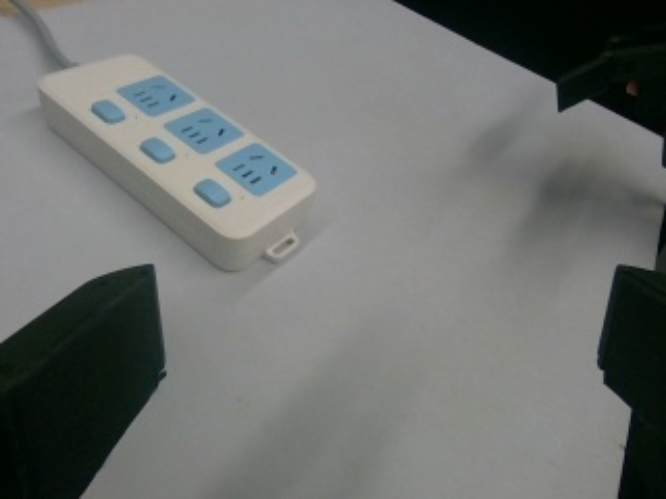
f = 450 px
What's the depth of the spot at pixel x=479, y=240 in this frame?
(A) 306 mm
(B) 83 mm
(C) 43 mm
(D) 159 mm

(A)

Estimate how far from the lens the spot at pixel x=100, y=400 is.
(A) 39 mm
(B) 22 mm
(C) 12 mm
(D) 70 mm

(D)

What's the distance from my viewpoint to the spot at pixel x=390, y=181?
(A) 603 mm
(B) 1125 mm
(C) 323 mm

(C)

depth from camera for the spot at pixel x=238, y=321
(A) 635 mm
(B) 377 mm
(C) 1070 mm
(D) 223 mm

(D)

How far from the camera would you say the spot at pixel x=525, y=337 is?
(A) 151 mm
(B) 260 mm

(B)

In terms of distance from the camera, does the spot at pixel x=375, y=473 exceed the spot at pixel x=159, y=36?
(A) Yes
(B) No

(B)

